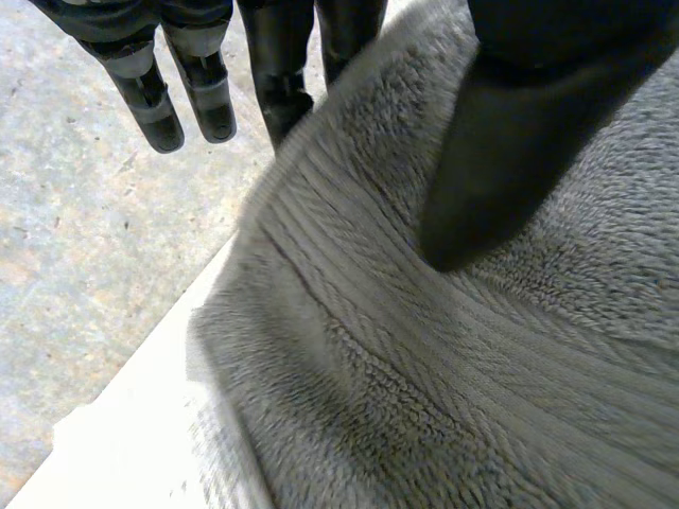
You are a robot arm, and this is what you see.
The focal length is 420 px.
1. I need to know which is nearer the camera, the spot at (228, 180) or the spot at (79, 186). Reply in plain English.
Of the spot at (79, 186) and the spot at (228, 180), the one nearer the lens is the spot at (79, 186).
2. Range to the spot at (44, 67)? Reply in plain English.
The distance from the camera to the spot at (44, 67) comes out to 42.4 cm.
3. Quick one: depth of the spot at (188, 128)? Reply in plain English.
The depth of the spot at (188, 128) is 49.7 cm.
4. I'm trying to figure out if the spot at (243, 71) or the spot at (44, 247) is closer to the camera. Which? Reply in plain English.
Comparing how far the spot at (243, 71) and the spot at (44, 247) are from the camera, the nearer is the spot at (44, 247).
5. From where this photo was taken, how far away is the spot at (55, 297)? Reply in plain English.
Measured from the camera, the spot at (55, 297) is 43.8 cm away.
